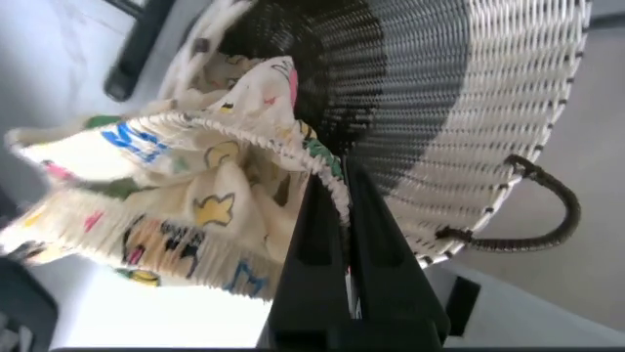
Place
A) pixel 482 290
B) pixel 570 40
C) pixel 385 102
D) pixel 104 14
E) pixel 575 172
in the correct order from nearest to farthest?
pixel 570 40 → pixel 104 14 → pixel 385 102 → pixel 575 172 → pixel 482 290

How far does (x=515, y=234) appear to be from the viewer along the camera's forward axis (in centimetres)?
94.1

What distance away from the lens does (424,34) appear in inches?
20.81

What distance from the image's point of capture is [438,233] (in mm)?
311

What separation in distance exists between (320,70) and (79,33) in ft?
1.39

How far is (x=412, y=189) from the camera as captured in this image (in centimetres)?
42.7

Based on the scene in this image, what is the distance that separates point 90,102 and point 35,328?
0.36 metres

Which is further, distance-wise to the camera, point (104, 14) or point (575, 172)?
point (575, 172)

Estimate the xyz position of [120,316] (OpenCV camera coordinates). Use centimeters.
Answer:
(-35.5, 26.2, 58.6)

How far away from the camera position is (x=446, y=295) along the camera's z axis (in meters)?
1.16

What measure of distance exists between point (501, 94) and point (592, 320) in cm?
72.4

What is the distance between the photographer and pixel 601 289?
30.77 inches

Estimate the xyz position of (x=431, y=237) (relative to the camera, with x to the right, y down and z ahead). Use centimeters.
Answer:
(11.9, 6.1, 31.3)

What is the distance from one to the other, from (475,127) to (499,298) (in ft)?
2.79

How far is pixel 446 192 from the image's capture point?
1.251 ft

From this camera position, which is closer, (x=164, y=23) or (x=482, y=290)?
(x=164, y=23)

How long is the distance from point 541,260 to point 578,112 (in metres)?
0.44

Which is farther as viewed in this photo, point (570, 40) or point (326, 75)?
point (326, 75)

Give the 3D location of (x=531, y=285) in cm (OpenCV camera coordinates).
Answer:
(62.0, 30.7, 88.3)

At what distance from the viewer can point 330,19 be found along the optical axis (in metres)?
0.60

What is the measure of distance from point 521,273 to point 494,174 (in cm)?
73.7

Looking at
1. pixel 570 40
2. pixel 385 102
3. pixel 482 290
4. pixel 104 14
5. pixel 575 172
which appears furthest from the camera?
pixel 482 290

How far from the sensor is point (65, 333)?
0.54 meters
